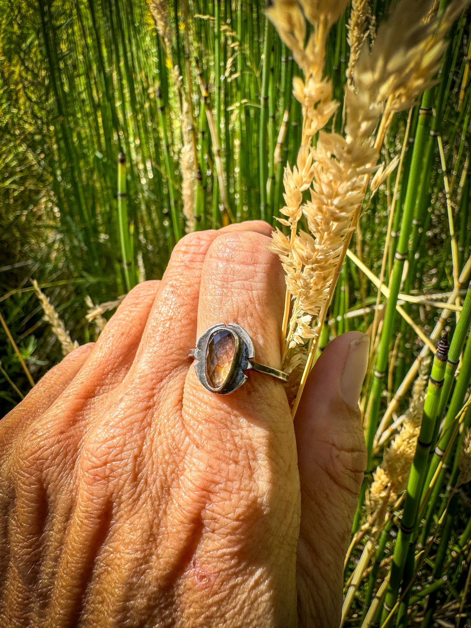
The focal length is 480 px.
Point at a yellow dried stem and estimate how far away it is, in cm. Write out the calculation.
Position in the image: (54, 321)
Edges: (33, 279), (70, 351)
Span in pixels = √((70 - 33)² + (351 - 279)²) = 81 px
Actual span ≈ 2.9 cm
Depth = focal length · actual span / span in pixels = 480 · 2.9 / 81 = 17.2 cm
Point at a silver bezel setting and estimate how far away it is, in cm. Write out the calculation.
Position in the image: (237, 360)
Edges: (216, 392), (234, 323)
Span in pixels = √((234 - 216)² + (392 - 323)²) = 71 px
Actual span ≈ 1.5 cm
Depth = focal length · actual span / span in pixels = 480 · 1.5 / 71 = 10.1 cm
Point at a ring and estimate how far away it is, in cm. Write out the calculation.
Position in the image: (227, 359)
Edges: (192, 349), (286, 379)
Span in pixels = √((286 - 192)² + (379 - 349)²) = 99 px
Actual span ≈ 2.2 cm
Depth = focal length · actual span / span in pixels = 480 · 2.2 / 99 = 10.7 cm
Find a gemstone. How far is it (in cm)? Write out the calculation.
Position in the image: (220, 357)
Edges: (214, 388), (224, 329)
Span in pixels = √((224 - 214)² + (388 - 329)²) = 60 px
Actual span ≈ 1.3 cm
Depth = focal length · actual span / span in pixels = 480 · 1.3 / 60 = 10.4 cm
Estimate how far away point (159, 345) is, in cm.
12.3
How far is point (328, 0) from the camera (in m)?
0.06
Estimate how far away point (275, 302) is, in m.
0.11
